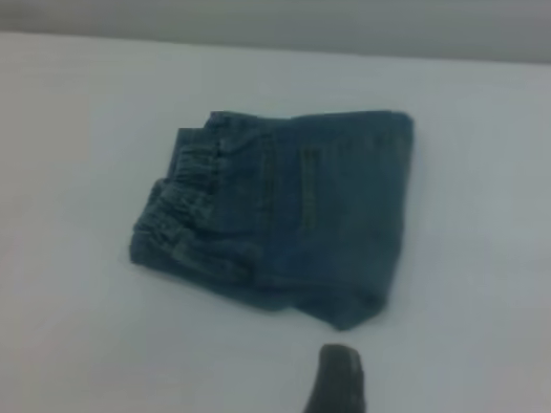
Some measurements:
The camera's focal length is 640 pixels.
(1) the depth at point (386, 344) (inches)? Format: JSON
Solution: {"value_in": 22.5}
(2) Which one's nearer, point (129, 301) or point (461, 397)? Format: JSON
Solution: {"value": "point (461, 397)"}
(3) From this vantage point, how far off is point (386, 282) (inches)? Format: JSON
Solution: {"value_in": 23.3}
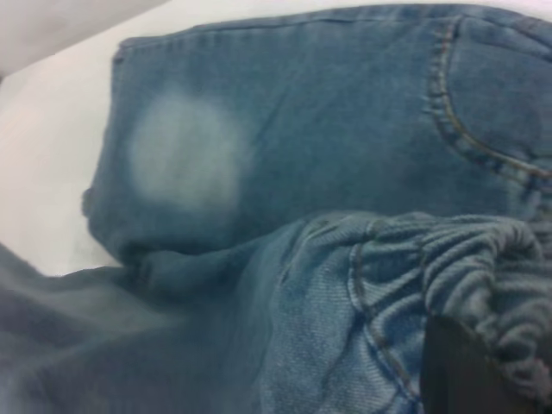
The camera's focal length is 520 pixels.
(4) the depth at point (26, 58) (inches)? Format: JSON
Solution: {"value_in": 34.1}
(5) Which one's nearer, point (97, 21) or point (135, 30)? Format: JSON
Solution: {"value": "point (135, 30)"}
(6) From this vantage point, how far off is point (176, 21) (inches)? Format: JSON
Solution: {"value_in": 20.8}
